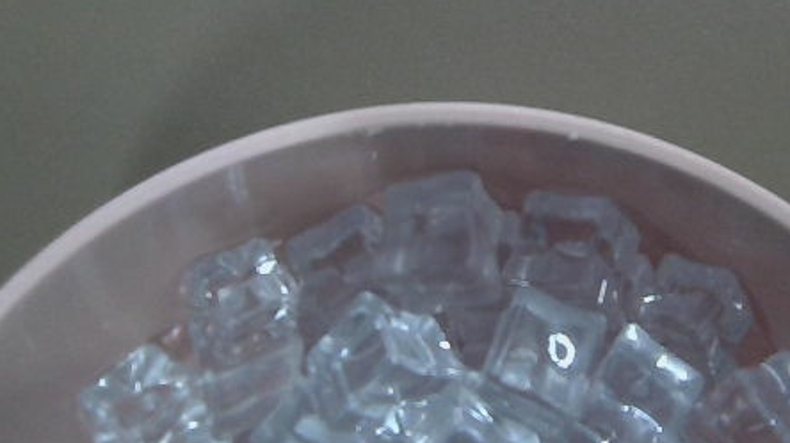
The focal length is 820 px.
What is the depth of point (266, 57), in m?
0.228
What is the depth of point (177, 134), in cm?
22.7
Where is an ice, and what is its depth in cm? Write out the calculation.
Location: (545, 353)
Edge pixels: (497, 330), (594, 367)
Apparent span = sqrt((594 - 497)^2 + (367 - 330)^2) = 104 px
True span ≈ 2.1 cm
Depth = focal length * true span / apparent span = 820 * 2.1 / 104 = 16.6 cm
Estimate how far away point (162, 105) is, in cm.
22.7
